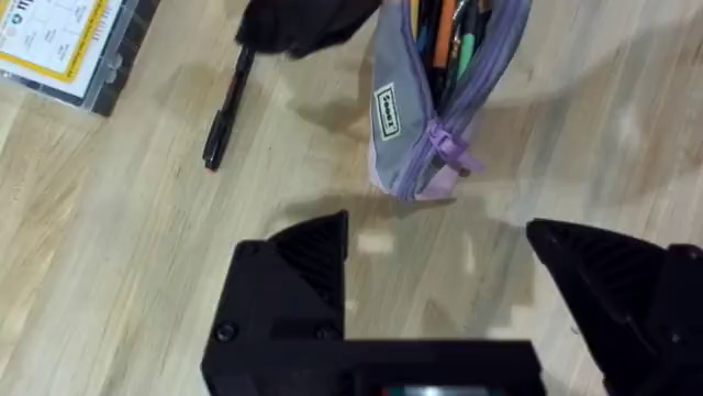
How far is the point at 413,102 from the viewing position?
271 mm

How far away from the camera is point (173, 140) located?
14.56 inches

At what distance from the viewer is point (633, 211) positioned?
13.14 inches

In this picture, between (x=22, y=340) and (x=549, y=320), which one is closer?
(x=549, y=320)

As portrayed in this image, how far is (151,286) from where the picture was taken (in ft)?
1.177

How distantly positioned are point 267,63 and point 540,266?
30.0 centimetres

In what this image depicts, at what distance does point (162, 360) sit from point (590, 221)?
0.387 meters

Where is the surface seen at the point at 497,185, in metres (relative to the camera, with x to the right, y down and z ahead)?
(0.128, -0.014, 0.344)

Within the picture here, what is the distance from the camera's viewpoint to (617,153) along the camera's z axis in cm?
33.9

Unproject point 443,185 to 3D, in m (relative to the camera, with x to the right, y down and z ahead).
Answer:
(0.079, -0.014, 0.333)

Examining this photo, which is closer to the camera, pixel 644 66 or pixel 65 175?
pixel 644 66

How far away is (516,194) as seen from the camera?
0.342 meters

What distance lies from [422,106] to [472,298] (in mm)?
170

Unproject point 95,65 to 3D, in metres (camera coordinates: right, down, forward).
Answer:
(-0.217, -0.117, 0.342)

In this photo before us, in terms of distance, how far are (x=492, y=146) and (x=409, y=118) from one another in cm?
11.2

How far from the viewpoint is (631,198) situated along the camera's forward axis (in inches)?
13.19

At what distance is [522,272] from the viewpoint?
1.101ft

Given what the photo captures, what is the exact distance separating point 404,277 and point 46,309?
1.069 ft

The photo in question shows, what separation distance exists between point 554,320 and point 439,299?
0.094 metres

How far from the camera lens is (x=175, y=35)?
1.244 feet

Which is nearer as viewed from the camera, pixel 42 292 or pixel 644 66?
pixel 644 66
